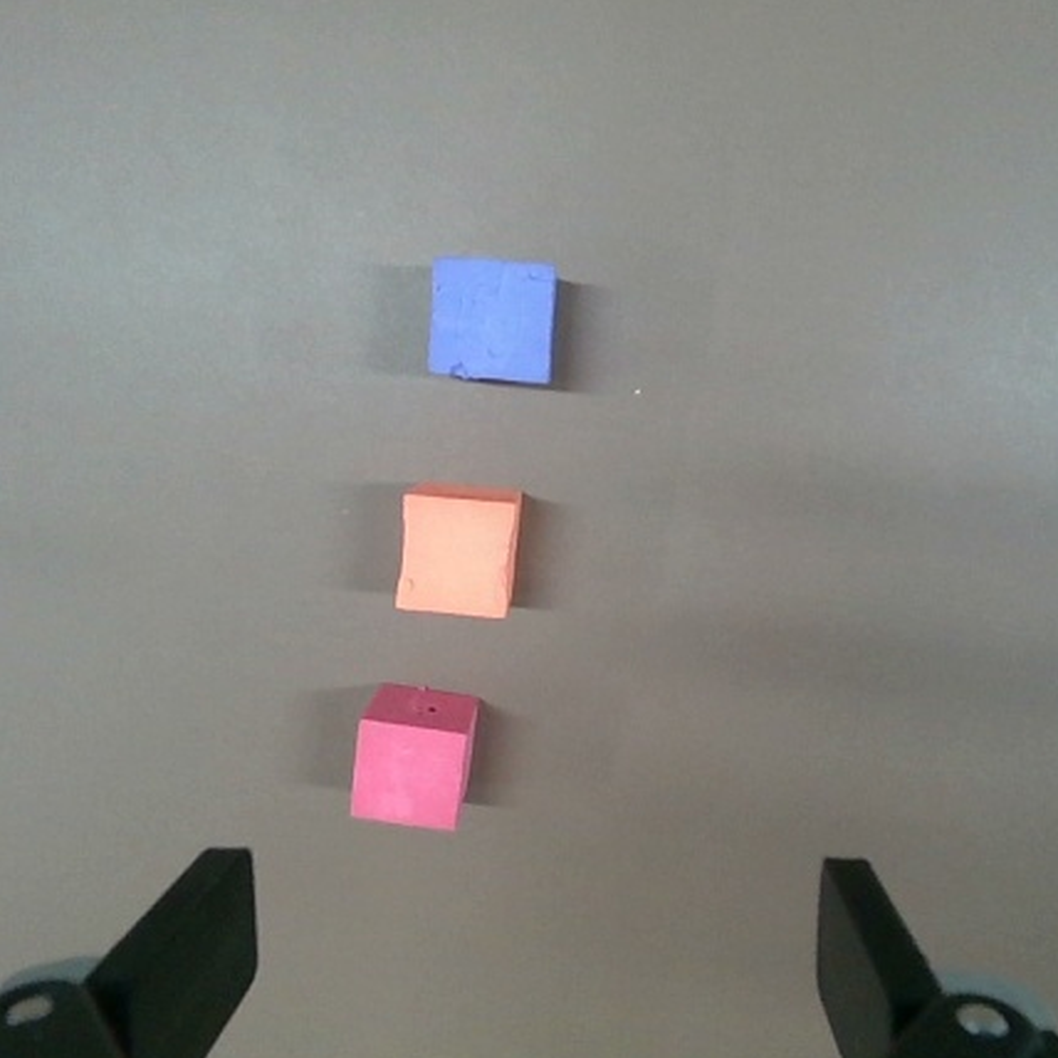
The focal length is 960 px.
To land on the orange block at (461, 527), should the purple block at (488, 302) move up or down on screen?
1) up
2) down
2)
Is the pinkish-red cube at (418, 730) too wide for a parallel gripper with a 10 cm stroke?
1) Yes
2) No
2)
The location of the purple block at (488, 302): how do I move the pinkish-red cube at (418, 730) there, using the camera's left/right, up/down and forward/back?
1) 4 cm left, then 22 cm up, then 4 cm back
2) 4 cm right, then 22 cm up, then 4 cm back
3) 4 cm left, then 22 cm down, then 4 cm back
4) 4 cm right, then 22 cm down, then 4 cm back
2)
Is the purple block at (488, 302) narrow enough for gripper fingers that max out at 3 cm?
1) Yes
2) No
2)
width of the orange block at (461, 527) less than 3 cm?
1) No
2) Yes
1)
